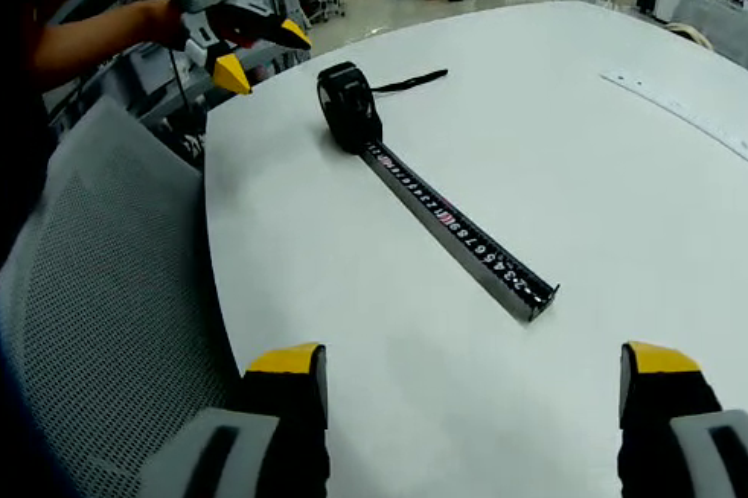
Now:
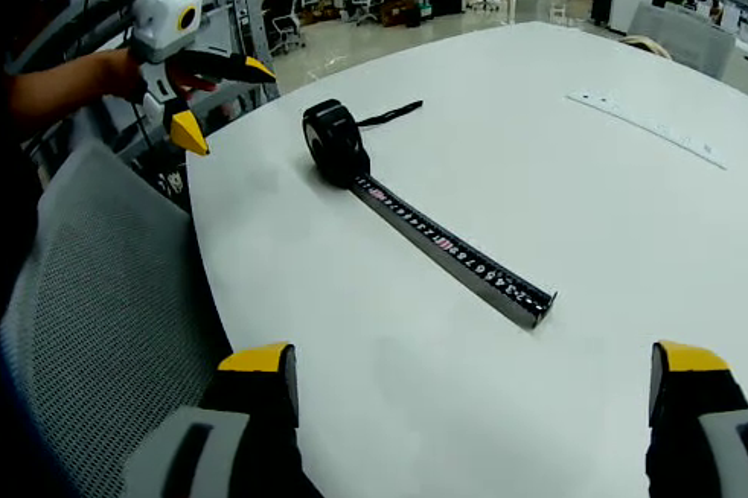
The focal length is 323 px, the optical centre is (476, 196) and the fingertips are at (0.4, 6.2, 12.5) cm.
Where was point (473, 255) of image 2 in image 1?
[474, 233]
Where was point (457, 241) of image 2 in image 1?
[460, 216]
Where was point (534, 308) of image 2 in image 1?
[533, 299]
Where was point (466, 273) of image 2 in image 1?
[466, 253]
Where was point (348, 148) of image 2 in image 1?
[359, 112]
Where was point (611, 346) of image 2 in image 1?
[605, 345]
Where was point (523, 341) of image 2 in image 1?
[520, 335]
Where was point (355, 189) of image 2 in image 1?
[365, 155]
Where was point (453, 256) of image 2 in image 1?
[453, 233]
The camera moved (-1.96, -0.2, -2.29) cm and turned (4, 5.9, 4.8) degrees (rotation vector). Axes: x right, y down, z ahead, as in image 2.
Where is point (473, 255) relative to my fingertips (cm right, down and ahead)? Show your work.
Match in image 1: (474, 233)
Lens distortion: small
With the camera's turn undone = (474, 233) rotated by (-4, -5.9, -4.8) degrees = (445, 258)
Parallax in x = 445 − 473 = -28 px
Pixels from centre = 445 − 476 = -31 px
Depth = (focal length × move right − pixels from centre × move ahead) / parallax = (323 × (-1.96) − (-31) × (-2.29)) / (-28) = (-633.08 − 70.99) / (-28) = -704.07 / (-28) = 25.1 cm
Right of the camera = (x − centre x) × depth / focal length = (473 − 476) × 25.1 / 323 = -0.2 cm
Down from the camera = (y − centre y) × depth / focal length = (255 − 196) × 25.1 / 323 = 4.6 cm
From the fingertips = (right, down, depth) − fingertips = (-0.2, 4.6, 25.1) − (0.4, 6.2, 12.5) = (-0.6, -1.6, 12.6) cm
Between the fingers? no
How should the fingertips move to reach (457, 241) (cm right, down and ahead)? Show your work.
Match in image 1: (460, 216)
Lens distortion: small
With the camera's turn undone = (460, 216) rotated by (-4, -5.9, -4.8) degrees = (429, 242)
Parallax in x = 429 − 457 = -28 px
Pixels from centre = 429 − 476 = -47 px
Depth = (focal length × move right − pixels from centre × move ahead) / parallax = (323 × (-1.96) − (-47) × (-2.29)) / (-28) = (-633.08 − 107.63) / (-28) = -740.71 / (-28) = 26.5 cm
Right of the camera = (x − centre x) × depth / focal length = (457 − 476) × 26.5 / 323 = -1.6 cm
Down from the camera = (y − centre y) × depth / focal length = (241 − 196) × 26.5 / 323 = 3.7 cm
From the fingertips = (right, down, depth) − fingertips = (-1.6, 3.7, 26.5) − (0.4, 6.2, 12.5) = (-2.0, -2.5, 14.0) cm
Between the fingers? no
